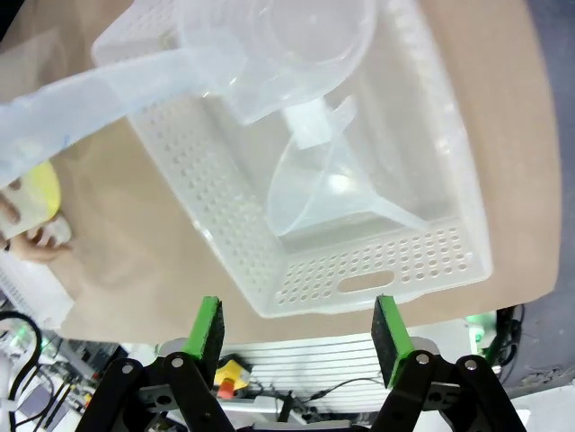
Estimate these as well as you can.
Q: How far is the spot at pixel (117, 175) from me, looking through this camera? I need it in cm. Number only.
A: 35.8
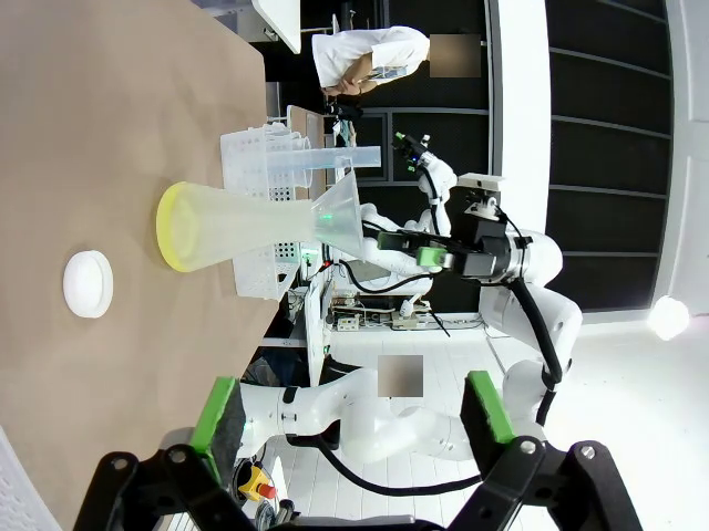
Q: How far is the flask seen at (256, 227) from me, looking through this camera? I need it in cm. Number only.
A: 41.4
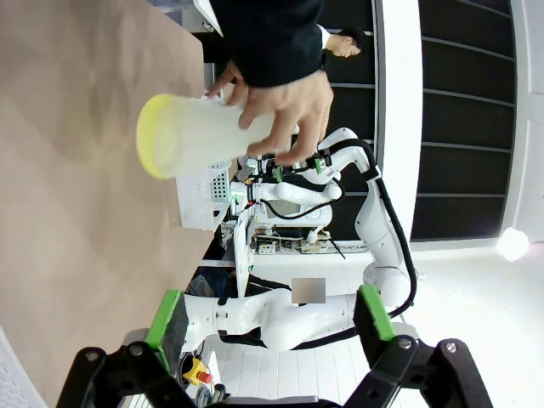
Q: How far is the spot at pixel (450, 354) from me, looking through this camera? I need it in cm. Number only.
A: 8.8
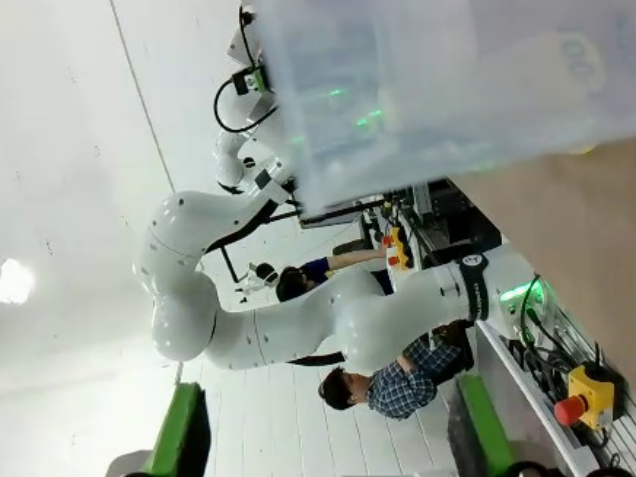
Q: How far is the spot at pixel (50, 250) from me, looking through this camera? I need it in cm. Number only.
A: 443.5
